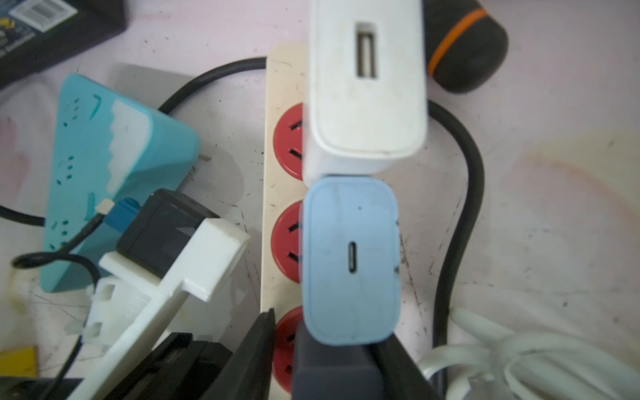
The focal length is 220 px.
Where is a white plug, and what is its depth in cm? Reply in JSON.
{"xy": [365, 110], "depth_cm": 5.3}
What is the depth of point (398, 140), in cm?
5.2
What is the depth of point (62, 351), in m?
0.195
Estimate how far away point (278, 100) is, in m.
0.108
